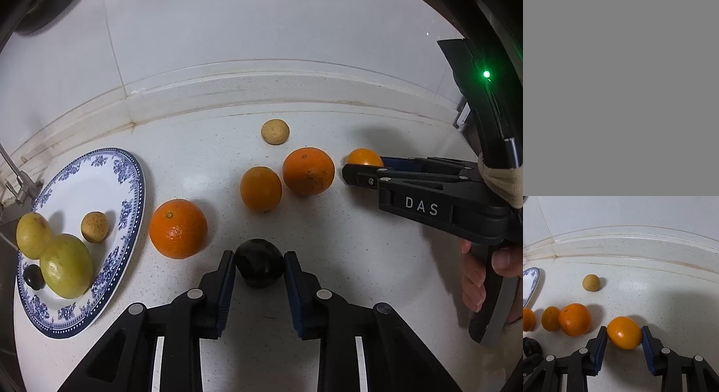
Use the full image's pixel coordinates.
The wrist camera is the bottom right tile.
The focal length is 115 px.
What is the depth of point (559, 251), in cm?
25.7
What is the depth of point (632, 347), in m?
0.103
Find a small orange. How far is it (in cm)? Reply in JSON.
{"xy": [624, 332], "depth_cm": 10.1}
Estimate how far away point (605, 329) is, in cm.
11.1
